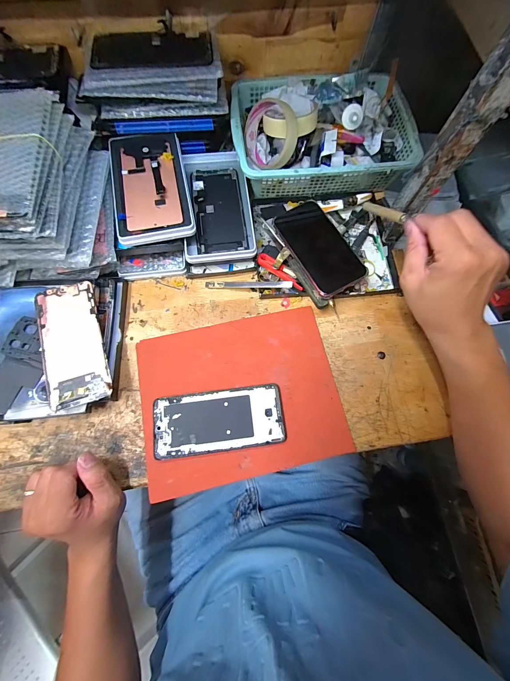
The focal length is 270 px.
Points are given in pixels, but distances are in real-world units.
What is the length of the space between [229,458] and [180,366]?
0.132 metres

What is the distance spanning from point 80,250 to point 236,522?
442 mm

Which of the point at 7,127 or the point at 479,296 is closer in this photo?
the point at 479,296

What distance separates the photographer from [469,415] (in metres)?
0.275

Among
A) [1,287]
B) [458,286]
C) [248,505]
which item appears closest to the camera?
[458,286]

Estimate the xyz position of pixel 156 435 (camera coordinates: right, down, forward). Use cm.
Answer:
(-11.8, 11.4, 32.9)

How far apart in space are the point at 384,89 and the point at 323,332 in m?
0.406

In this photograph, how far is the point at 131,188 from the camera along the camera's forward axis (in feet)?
1.192

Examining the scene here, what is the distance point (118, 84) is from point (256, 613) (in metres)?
0.612

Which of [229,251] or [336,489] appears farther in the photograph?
[336,489]

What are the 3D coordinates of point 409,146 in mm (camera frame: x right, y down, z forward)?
(227, -284, 392)

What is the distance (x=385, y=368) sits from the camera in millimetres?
369

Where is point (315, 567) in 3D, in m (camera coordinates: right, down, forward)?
(0.065, 0.243, 0.294)

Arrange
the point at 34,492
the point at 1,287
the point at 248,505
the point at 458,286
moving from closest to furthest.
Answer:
the point at 458,286 → the point at 34,492 → the point at 1,287 → the point at 248,505

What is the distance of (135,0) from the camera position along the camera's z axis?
0.323 m

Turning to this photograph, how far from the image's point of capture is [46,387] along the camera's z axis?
324 millimetres

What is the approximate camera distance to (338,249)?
37.4cm

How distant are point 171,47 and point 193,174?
0.137 meters

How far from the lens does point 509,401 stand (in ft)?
0.854

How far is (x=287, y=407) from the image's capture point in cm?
34.6

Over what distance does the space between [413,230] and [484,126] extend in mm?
110

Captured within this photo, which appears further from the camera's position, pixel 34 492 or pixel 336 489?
pixel 336 489

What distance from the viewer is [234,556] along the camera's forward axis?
36.7cm
